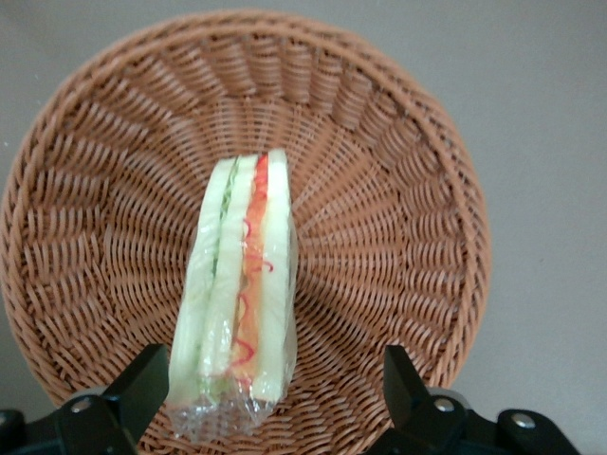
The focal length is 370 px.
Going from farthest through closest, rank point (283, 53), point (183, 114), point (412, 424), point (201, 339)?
point (183, 114), point (283, 53), point (201, 339), point (412, 424)

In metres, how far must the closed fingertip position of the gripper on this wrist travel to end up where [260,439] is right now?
0.125

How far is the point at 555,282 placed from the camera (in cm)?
28.3

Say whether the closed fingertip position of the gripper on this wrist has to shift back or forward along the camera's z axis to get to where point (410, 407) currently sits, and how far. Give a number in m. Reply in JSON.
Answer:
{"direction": "back", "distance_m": 0.051}

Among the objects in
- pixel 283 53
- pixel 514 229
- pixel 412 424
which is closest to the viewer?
pixel 412 424

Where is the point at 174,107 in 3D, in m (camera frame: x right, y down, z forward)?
(-0.087, -0.082, 0.242)

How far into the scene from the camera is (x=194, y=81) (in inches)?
9.10

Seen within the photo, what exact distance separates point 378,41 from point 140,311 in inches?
10.13

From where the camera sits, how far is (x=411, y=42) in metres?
0.262

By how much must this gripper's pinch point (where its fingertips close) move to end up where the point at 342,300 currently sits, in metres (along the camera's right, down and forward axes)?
(0.038, -0.004, 0.098)

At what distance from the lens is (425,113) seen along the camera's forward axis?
209 mm

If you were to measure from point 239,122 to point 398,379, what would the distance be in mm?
193

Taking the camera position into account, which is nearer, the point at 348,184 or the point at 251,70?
the point at 251,70

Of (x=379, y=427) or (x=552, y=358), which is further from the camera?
(x=552, y=358)

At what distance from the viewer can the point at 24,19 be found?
9.99 inches

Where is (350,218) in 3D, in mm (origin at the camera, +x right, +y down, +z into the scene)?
(30, -10, 253)

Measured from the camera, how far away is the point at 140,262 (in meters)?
0.258

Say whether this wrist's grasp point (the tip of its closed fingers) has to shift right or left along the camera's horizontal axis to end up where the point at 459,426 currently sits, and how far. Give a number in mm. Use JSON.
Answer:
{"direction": "right", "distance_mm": 52}

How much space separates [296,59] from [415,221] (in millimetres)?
130

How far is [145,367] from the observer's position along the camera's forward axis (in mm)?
128

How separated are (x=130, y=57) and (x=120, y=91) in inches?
0.87

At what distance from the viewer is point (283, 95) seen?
0.245 meters

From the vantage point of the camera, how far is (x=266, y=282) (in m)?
0.173

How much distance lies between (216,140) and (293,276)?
0.113 metres

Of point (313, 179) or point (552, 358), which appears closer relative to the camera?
point (313, 179)

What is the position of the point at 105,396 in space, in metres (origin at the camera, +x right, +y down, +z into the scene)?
(-0.062, 0.051, 0.112)
